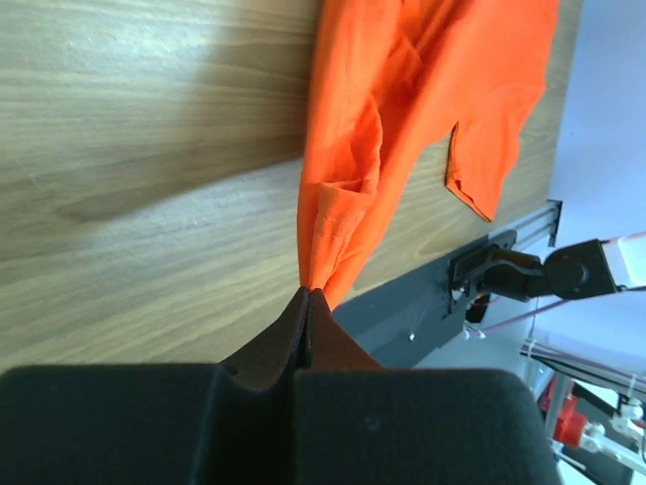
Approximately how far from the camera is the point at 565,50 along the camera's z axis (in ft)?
1.97

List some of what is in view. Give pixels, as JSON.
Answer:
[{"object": "t-shirt", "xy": [353, 152]}]

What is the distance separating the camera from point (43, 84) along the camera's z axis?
0.16m

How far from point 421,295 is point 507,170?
0.23 metres

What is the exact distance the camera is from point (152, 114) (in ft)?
0.62

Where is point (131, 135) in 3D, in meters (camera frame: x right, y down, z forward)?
(-0.092, -0.053, 0.185)

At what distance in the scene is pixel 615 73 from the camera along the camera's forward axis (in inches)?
24.25

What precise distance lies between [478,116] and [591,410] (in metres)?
1.53

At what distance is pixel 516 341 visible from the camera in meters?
0.77

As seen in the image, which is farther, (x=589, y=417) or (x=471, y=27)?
(x=589, y=417)

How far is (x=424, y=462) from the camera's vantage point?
0.03 meters

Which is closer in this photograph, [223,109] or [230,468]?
[230,468]

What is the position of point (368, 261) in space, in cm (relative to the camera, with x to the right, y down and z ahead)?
(3.8, 1.1, 35.0)

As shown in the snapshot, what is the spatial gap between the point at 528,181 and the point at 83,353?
62.4cm

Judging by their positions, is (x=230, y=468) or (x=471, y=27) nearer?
(x=230, y=468)

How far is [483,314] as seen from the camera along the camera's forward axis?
0.58 metres

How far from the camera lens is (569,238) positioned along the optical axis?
71.9 cm

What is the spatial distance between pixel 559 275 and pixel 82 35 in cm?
48.0
